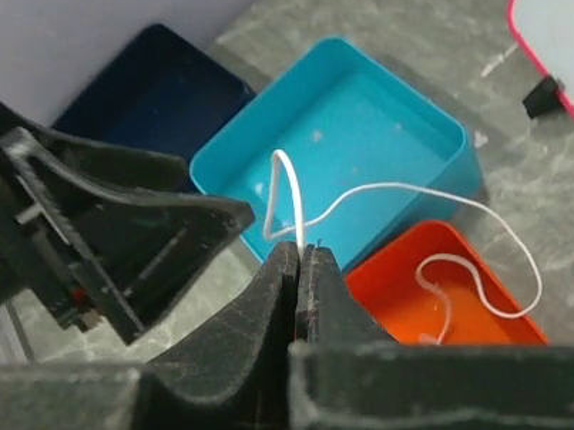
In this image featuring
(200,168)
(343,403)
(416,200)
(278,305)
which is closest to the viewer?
(343,403)

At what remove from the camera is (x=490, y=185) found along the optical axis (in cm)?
48.4

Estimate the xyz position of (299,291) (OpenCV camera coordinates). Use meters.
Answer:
(0.002, 0.013, 0.111)

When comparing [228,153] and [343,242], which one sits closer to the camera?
[343,242]

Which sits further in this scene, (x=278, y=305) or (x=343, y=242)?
(x=343, y=242)

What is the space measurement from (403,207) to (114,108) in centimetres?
38.4

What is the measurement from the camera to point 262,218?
56.2 centimetres

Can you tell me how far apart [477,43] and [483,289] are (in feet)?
0.763

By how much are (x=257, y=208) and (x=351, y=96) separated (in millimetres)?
138

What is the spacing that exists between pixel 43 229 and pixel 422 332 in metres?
0.293

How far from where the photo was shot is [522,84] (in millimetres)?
507

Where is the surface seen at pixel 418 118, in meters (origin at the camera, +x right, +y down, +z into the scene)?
(0.116, -0.085, 0.535)

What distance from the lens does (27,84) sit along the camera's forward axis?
63.6cm

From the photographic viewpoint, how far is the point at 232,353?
0.271 ft

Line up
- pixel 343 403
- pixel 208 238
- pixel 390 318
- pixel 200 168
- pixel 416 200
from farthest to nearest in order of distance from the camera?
pixel 200 168 > pixel 390 318 > pixel 416 200 > pixel 208 238 > pixel 343 403

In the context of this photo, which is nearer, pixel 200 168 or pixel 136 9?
pixel 200 168

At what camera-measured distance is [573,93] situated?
446mm

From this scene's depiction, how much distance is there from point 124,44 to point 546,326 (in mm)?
502

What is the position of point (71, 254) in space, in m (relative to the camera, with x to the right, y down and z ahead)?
(-0.086, 0.016, 0.257)

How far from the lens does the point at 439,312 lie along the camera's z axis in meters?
0.459

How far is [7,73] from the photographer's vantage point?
0.618 meters

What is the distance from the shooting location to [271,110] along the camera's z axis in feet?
1.858

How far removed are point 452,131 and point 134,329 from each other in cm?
31.4
